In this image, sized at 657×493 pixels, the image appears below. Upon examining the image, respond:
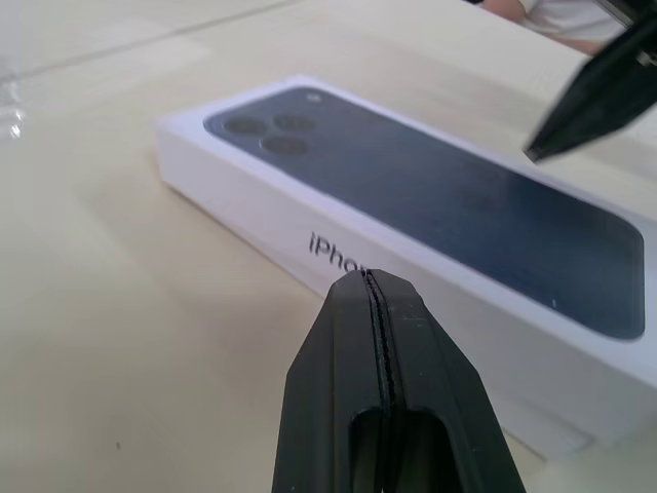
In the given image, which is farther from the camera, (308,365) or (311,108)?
(311,108)

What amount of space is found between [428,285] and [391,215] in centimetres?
2.5

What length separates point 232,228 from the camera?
0.151m

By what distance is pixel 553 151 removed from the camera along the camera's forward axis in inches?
6.42

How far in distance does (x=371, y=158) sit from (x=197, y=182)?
63 mm

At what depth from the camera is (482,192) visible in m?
0.141

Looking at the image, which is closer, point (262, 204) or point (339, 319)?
point (339, 319)

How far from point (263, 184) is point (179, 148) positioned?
0.039 meters

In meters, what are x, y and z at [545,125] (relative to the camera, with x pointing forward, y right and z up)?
(0.165, 0.089, 0.051)

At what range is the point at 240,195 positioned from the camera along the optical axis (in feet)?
0.440

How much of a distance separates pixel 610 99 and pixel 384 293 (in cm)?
13.7

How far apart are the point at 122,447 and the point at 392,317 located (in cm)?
7.9

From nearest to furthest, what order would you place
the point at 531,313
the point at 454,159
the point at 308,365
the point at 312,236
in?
the point at 308,365
the point at 531,313
the point at 312,236
the point at 454,159

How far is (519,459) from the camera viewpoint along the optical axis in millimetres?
118

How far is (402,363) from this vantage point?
0.209ft

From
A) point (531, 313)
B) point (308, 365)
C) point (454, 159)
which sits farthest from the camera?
point (454, 159)

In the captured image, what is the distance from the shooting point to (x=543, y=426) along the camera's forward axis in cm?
10.9

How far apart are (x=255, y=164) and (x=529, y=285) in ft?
0.282

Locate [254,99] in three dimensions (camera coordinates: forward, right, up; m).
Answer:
(0.164, -0.030, 0.061)

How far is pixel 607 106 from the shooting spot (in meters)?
0.152

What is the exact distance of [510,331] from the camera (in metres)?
0.097

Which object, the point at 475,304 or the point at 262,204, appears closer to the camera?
the point at 475,304

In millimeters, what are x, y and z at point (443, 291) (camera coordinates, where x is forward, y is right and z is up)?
(102, 29, -10)
